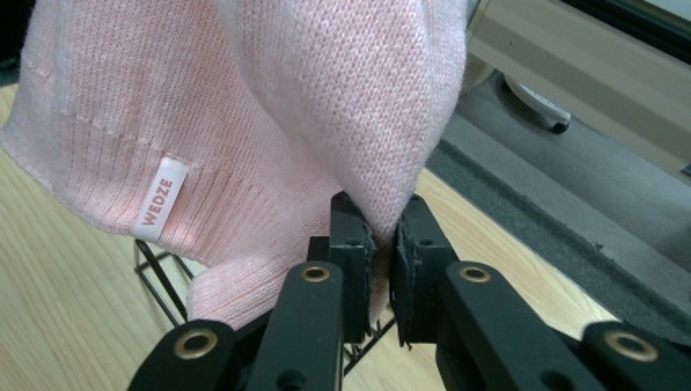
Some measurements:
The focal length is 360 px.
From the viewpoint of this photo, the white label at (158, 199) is 14.3 centimetres away.
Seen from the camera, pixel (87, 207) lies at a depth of 14.8 centimetres.
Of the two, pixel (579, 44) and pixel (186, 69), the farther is pixel (579, 44).
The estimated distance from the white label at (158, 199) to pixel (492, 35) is 134.6 centimetres.
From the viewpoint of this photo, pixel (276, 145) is 12.5 centimetres away.
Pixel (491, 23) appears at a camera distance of 120.4 centimetres.
